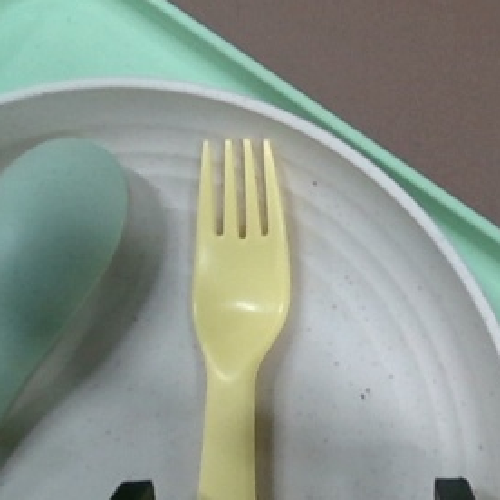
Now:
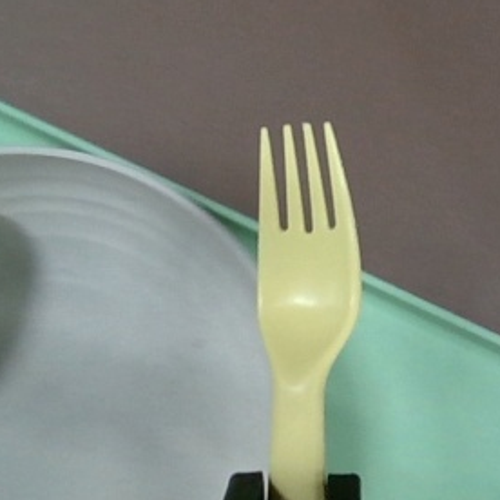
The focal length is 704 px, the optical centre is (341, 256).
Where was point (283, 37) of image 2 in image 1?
out of view
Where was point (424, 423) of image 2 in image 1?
out of view
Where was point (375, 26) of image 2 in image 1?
out of view
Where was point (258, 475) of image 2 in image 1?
on the gripper
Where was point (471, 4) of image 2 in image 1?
out of view
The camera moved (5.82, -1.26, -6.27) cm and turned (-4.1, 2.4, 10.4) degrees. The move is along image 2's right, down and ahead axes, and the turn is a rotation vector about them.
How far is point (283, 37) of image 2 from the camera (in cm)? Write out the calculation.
In image 1: out of view, so can't triangulate
Depth by eye ≈ 25.9 cm
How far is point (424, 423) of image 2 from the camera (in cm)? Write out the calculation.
In image 1: out of view, so can't triangulate
Depth by eye ≈ 24.6 cm
